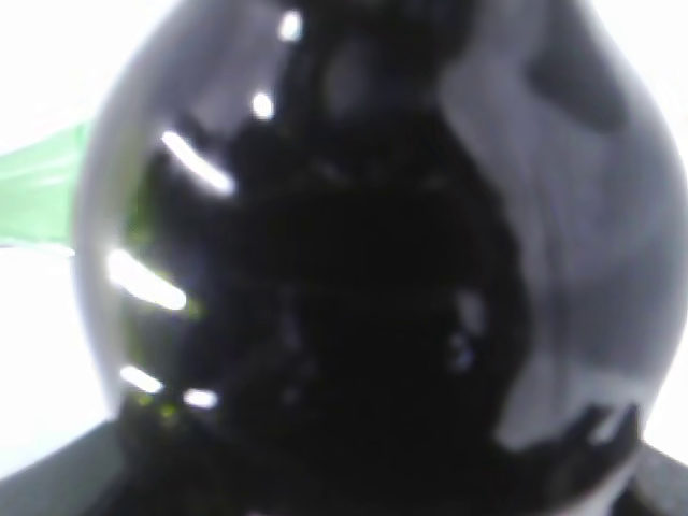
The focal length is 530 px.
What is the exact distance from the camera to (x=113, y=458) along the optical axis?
0.074 meters

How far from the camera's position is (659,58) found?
6.29 inches

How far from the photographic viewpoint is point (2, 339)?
0.393 metres
